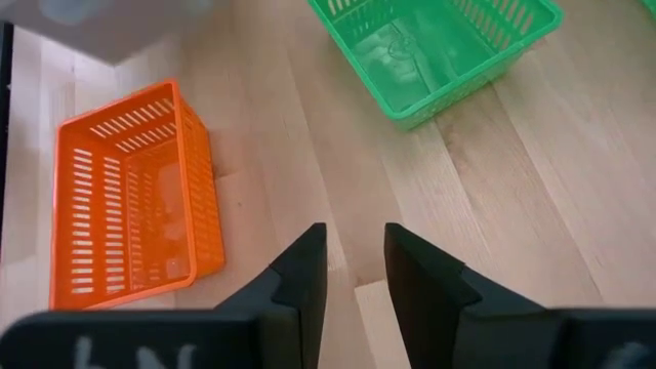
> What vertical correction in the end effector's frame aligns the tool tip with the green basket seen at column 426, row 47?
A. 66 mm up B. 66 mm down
A
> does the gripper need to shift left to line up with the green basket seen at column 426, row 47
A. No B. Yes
A
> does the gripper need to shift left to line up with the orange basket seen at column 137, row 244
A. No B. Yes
B
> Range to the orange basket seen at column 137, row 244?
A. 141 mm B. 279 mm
B
